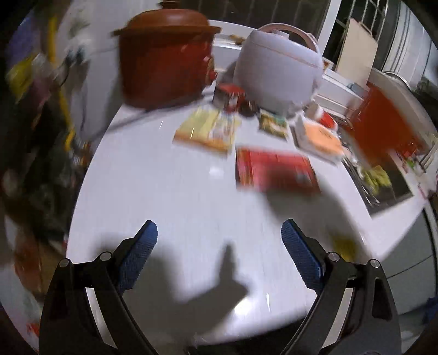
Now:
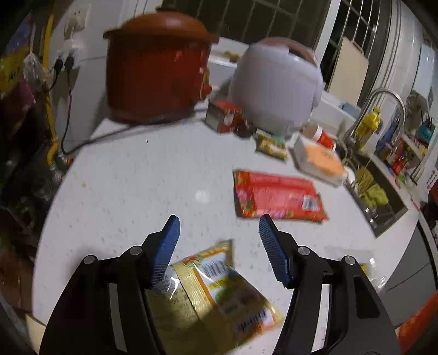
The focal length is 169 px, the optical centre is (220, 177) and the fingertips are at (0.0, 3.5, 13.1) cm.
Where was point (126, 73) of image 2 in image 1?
[137, 65]
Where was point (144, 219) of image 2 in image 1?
[158, 195]
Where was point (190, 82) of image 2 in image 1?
[196, 70]
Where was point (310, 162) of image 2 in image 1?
[308, 140]
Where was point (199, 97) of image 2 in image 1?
[205, 83]
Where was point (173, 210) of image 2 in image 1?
[182, 187]
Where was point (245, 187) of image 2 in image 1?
[245, 164]
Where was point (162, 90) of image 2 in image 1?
[171, 79]
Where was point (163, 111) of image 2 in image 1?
[173, 97]
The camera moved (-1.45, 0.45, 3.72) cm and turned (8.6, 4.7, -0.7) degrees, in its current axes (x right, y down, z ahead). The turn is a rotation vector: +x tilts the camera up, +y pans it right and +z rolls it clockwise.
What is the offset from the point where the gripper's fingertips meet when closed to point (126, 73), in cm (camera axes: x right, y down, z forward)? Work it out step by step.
Same point in image 1: (137, 65)
Lens distortion: too large to triangulate
Depth by eye ≈ 19.3 cm
Right of the camera ≈ -14.4 cm
Down from the camera ≈ -16.2 cm
From the fingertips = (right, down, depth) - fingertips = (-14.4, -16.2, 19.3) - (0.0, 3.5, 13.1) = (-14.4, -19.7, 6.2) cm
Would the fingertips close on that exact spot? no
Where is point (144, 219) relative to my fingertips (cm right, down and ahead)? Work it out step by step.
Same point in image 1: (158, 195)
Lens distortion: small
With the camera's turn undone = (158, 195) rotated by (-8.6, -4.7, 0.7) degrees = (139, 221)
Parallax in x = 139 - 144 = -5 px, too small to triangulate
Depth by eye ≈ 15.4 cm
Right of the camera ≈ -7.7 cm
Down from the camera ≈ 4.2 cm
From the fingertips = (right, down, depth) - fingertips = (-7.7, 4.2, 15.4) - (0.0, 3.5, 13.1) = (-7.7, 0.7, 2.3) cm
Would the fingertips close on that exact spot? no
